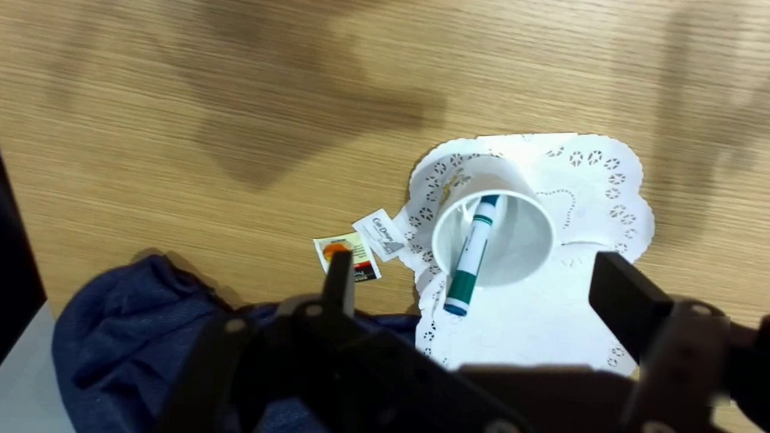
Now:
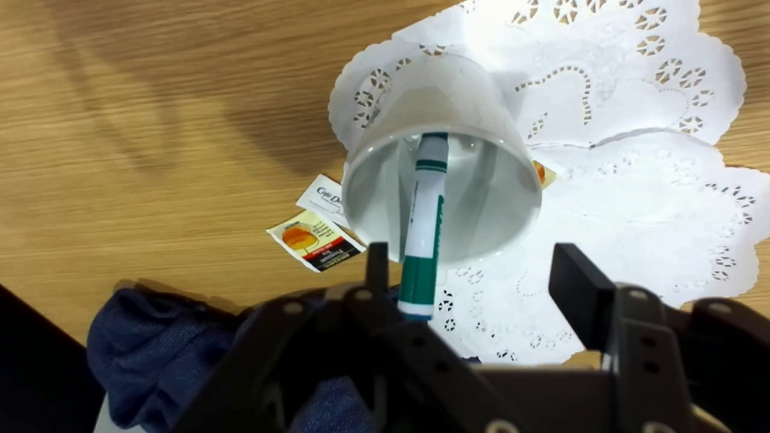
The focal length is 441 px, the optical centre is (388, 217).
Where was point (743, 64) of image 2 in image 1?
[655, 220]
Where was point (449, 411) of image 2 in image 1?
on the gripper
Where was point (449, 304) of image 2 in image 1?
[431, 335]
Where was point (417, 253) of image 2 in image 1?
[468, 270]
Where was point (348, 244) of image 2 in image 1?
[370, 268]
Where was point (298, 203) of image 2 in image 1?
[353, 225]
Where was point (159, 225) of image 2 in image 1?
[227, 210]
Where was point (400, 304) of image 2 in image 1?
[449, 300]
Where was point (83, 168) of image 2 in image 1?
[200, 147]
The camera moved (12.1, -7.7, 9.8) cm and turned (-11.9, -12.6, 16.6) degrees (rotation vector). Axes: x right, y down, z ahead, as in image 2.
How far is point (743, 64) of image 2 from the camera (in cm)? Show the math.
Match in image 1: (655, 220)
Lens distortion: small
Without the rotation = (655, 220) rotated by (11.9, 12.6, -16.6) degrees = (798, 8)
Parallax in y = 8 - 64 = -56 px
Pixels from centre = 8 - 217 = -209 px
Depth = (focal length × move down - pixels from centre × move ahead) / parallax = (441 × (-7.7) - (-209) × 9.8) / (-56) = (-3395.7 - (-2048.2)) / (-56) = -1347.5 / (-56) = 24.1 cm
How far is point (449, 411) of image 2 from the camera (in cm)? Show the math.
Match in image 1: it moves with the camera, so can't triangulate
Estimated depth ≈ 7.3 cm
